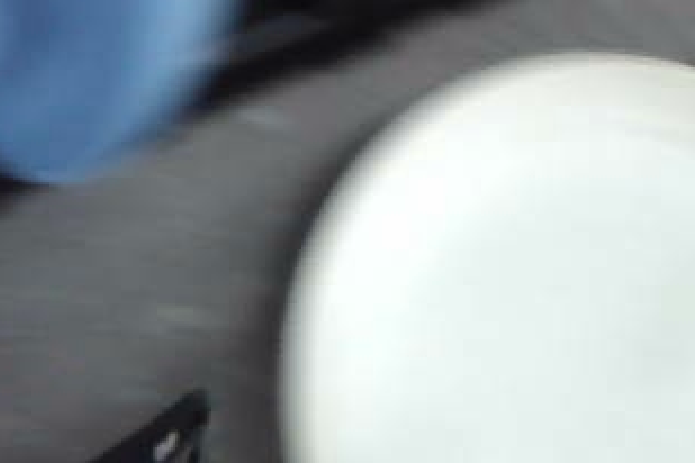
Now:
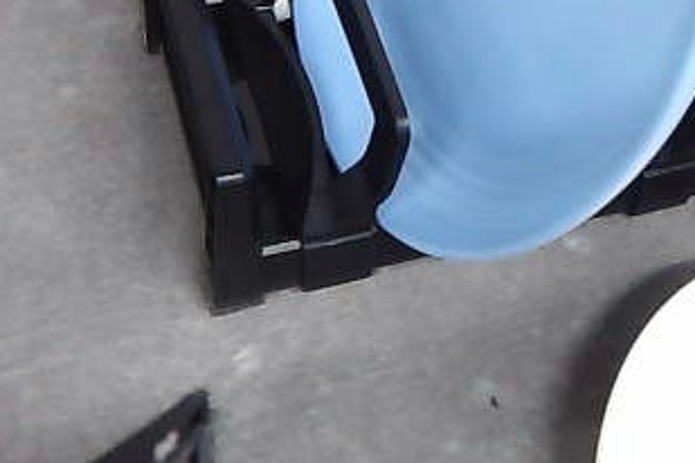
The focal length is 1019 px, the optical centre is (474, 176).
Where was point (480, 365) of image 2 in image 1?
[153, 290]
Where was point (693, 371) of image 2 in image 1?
[406, 245]
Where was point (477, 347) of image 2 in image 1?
[148, 269]
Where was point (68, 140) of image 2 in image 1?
out of view
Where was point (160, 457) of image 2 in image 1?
on the gripper
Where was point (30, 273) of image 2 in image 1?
out of view
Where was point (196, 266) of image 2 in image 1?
out of view
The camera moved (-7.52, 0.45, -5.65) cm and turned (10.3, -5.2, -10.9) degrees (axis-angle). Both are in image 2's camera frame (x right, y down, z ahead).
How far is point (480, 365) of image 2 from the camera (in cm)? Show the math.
Same point in image 1: (153, 290)
Lens distortion: small
Corrected for the turn = (153, 290) rotated by (-10.3, 5.2, 10.9) degrees = (210, 419)
Shift in x = 210 - 480 = -270 px
Pixels from centre = 210 - 474 = -264 px
Depth = (focal length * move right - pixels from centre * move ahead) / shift = (1019 * (-7.52) - (-264) * (-5.65)) / (-270) = (-7662.88 - 1491.6) / (-270) = -9154.48 / (-270) = 33.9 cm
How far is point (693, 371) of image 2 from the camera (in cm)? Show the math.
Same point in image 1: (406, 245)
Lens distortion: small
Corrected for the turn = (406, 245) rotated by (-10.3, 5.2, 10.9) degrees = (468, 426)
Shift in x = 468 - 693 = -225 px
Pixels from centre = 468 - 474 = -6 px
Depth = (focal length * move right - pixels from centre * move ahead) / shift = (1019 * (-7.52) - (-6) * (-5.65)) / (-225) = (-7662.88 - 33.9) / (-225) = -7696.78 / (-225) = 34.2 cm
